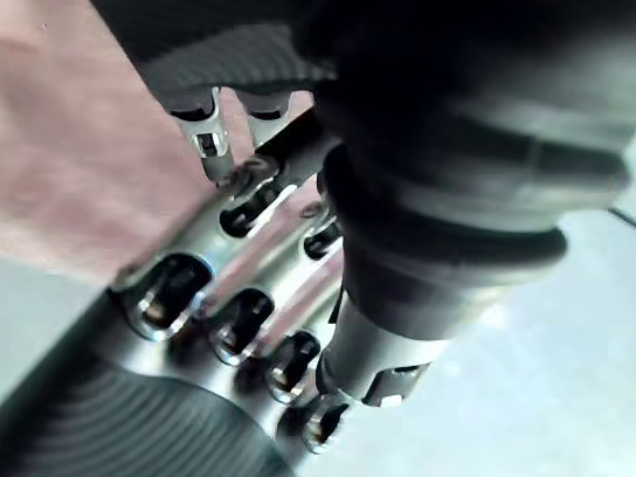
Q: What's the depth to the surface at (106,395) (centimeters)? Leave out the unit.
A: 10.1
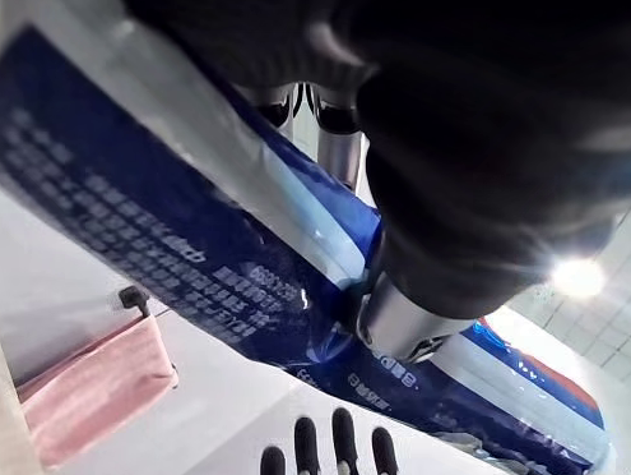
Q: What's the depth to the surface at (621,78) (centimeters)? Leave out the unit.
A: 4.6
